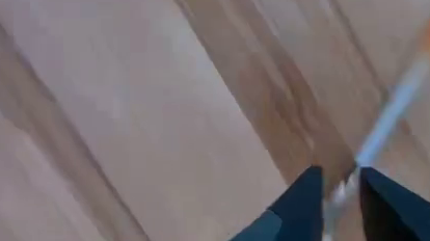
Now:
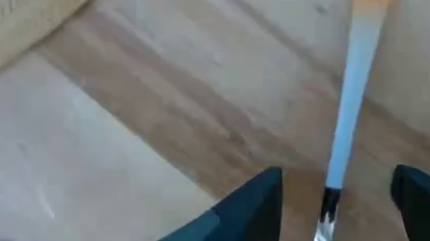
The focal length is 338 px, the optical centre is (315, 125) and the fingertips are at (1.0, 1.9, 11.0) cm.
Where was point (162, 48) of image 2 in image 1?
[268, 18]
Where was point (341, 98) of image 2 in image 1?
[382, 112]
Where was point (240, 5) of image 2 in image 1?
[339, 14]
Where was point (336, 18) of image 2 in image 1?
[401, 48]
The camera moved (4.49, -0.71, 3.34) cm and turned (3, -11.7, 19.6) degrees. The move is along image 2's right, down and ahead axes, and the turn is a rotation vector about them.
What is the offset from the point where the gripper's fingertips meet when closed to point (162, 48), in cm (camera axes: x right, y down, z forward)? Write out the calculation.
Same point in image 1: (268, 18)
Lens distortion: small
With the camera's turn undone = (268, 18) rotated by (-3, 11.7, -19.6) degrees = (307, 48)
Parallax in x = 307 − 162 = 145 px
Pixels from centre = 307 − 315 = -8 px
Depth = (focal length × move right − pixels from centre × move ahead) ÷ parallax = (338 × 4.49 − (-8) × 3.34) ÷ 145 = (1517.62 − (-26.72)) ÷ 145 = 1544.34 ÷ 145 = 10.7 cm
Right of the camera = (x − centre x) × depth ÷ focal length = (162 − 315) × 10.7 ÷ 338 = -4.8 cm
Down from the camera = (y − centre y) × depth ÷ focal length = (48 − 125) × 10.7 ÷ 338 = -2.4 cm
From the fingertips = (right, down, depth) − fingertips = (-4.8, -2.4, 10.7) − (1.0, 1.9, 11.0) = (-5.8, -4.3, -0.3) cm
Would closing now pinch that exact spot? no
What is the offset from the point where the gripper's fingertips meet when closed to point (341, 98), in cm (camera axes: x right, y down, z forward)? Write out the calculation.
Same point in image 1: (382, 112)
Lens distortion: small
With the camera's turn undone = (382, 112) rotated by (-3, 11.7, -19.6) degrees = (450, 94)
Parallax in x = 450 − 341 = 109 px
Pixels from centre = 450 − 315 = 135 px
Depth = (focal length × move right − pixels from centre × move ahead) ÷ parallax = (338 × 4.49 − 135 × 3.34) ÷ 109 = (1517.62 − 450.9) ÷ 109 = 1066.72 ÷ 109 = 9.8 cm
Right of the camera = (x − centre x) × depth ÷ focal length = (341 − 315) × 9.8 ÷ 338 = 0.8 cm
Down from the camera = (y − centre y) × depth ÷ focal length = (98 − 125) × 9.8 ÷ 338 = -0.8 cm
From the fingertips = (right, down, depth) − fingertips = (0.8, -0.8, 9.8) − (1.0, 1.9, 11.0) = (-0.2, -2.7, -1.2) cm
Would closing now pinch that exact spot? no
